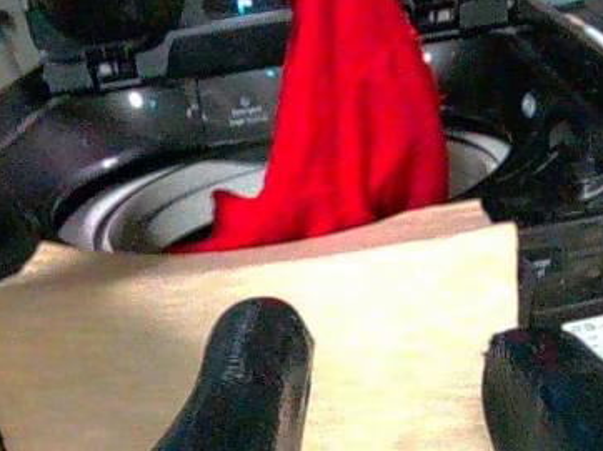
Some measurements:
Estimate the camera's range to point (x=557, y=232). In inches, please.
14.5
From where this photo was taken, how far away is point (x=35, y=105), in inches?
30.7
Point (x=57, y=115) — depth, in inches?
30.8
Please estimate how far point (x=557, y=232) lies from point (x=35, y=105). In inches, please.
24.2
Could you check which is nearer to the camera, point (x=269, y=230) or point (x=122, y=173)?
point (x=269, y=230)
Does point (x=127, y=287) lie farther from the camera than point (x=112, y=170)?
no
